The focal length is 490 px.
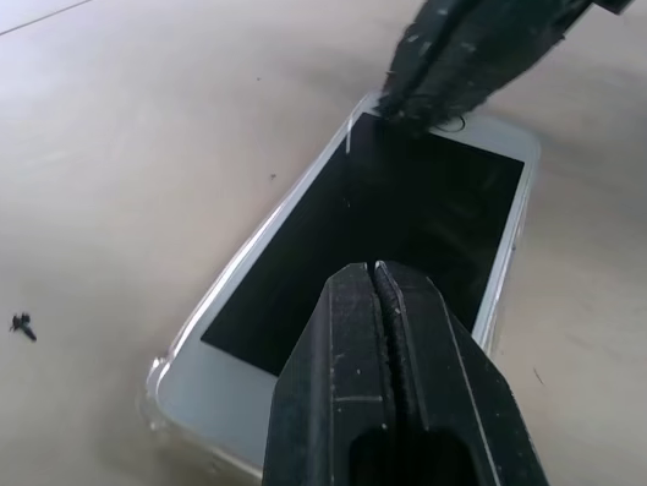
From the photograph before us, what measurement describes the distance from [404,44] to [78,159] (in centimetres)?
10.1

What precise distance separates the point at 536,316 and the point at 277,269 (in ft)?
0.224

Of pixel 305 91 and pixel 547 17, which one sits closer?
pixel 547 17

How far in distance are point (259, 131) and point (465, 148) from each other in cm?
6.4

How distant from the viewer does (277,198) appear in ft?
0.436

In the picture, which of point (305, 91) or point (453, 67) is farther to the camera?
point (305, 91)

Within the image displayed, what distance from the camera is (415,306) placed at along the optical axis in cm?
7.3

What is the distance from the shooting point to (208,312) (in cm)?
11.2

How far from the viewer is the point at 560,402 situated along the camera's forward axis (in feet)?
0.331

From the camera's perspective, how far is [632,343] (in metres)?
0.113

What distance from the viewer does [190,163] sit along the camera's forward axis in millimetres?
145

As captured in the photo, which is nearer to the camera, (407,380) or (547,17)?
(407,380)

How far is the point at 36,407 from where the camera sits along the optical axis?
9.3 cm

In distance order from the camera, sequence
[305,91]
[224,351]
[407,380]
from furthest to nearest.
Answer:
[305,91], [224,351], [407,380]

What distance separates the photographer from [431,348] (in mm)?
65

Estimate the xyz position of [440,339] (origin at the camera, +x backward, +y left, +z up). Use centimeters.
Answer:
(-6.7, -1.6, -1.4)

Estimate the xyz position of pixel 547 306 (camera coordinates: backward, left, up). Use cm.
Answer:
(-11.7, -5.5, -1.6)

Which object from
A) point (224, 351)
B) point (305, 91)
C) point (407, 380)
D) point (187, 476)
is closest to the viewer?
point (407, 380)

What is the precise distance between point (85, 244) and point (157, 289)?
2.6cm

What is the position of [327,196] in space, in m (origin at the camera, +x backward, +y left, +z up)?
(-0.152, -0.001, 0.015)

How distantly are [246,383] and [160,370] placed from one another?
0.062 ft

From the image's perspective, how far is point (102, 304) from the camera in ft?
0.357

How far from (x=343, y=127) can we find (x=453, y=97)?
0.034 m
